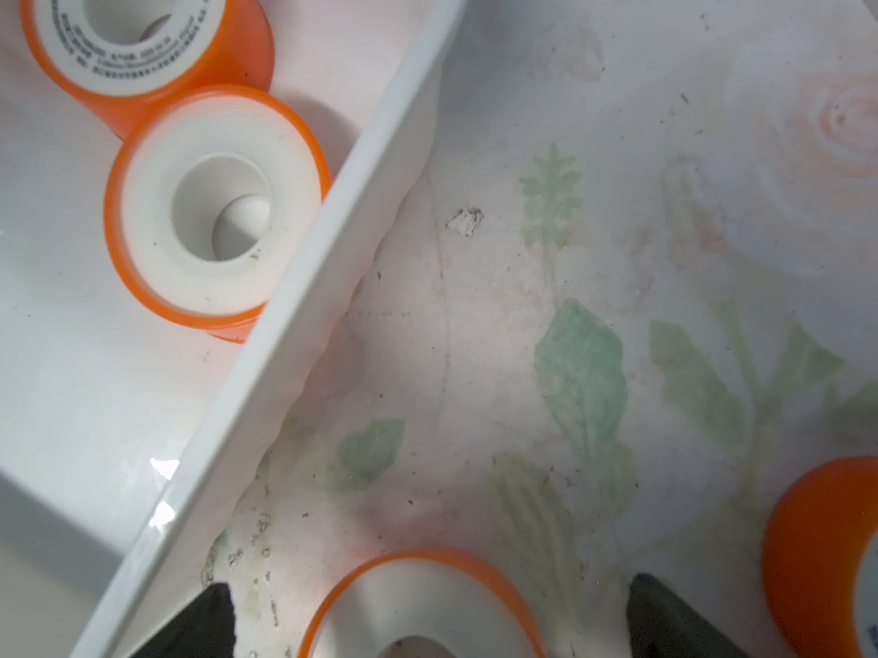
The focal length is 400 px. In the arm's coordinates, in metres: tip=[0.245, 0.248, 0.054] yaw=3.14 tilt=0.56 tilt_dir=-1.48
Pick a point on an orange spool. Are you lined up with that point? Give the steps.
Orange spool: pixel (873, 535)
Going straight down, the gripper lands at: (429, 537)
Gap right in the picture ~ 0.124 m
Gap up in the picture ~ 0.009 m
Picture right, in the arm's axes = (cos(yaw), sin(yaw)) = (cos(3.14), sin(3.14)) = (-1.000, 0.002)
Picture up, in the arm's axes = (-sin(yaw), cos(yaw)) = (-0.002, -1.000)
Move = gap right * picture right + gap up * picture up = 0.124 * (-1.000, 0.002) + 0.009 * (-0.002, -1.000) = (-0.124, -0.009) m
Goal = tip + move = (0.245, 0.248) + (-0.124, -0.009) = (0.121, 0.239) m
Distance to move = sqrt((-0.124)**2 + (-0.009)**2) = 0.124 m
Lined up (within 0.02 m)? 0.124 >= 0.02, so no
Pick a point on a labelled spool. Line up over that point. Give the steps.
Labelled spool: pixel (125, 52)
Going straight down, the gripper lands at: (429, 537)
Gap right in the picture ~ -0.095 m
Gap up in the picture ~ 0.145 m
Picture right, in the arm's axes = (cos(yaw), sin(yaw)) = (cos(3.14), sin(3.14)) = (-1.000, 0.002)
Picture up, in the arm's axes = (-sin(yaw), cos(yaw)) = (-0.002, -1.000)
Move = gap right * picture right + gap up * picture up = -0.095 * (-1.000, 0.002) + 0.145 * (-0.002, -1.000) = (0.095, -0.145) m
Goal = tip + move = (0.245, 0.248) + (0.095, -0.145) = (0.340, 0.103) m
Distance to move = sqrt(0.095**2 + (-0.145)**2) = 0.173 m
Lined up already (within 0.02 m)? 0.173 >= 0.02, so no
